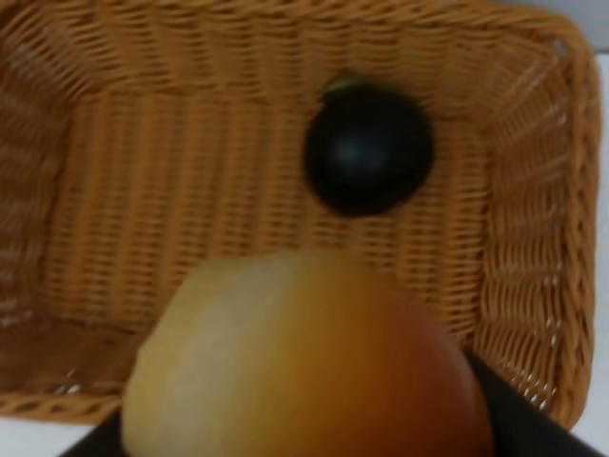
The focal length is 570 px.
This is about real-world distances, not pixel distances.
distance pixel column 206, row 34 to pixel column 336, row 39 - 2.8 inches
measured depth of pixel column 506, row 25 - 11.3 inches
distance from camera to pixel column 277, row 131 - 13.2 inches
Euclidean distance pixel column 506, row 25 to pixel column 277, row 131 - 5.2 inches
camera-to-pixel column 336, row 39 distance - 11.9 inches
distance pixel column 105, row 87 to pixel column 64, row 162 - 2.0 inches
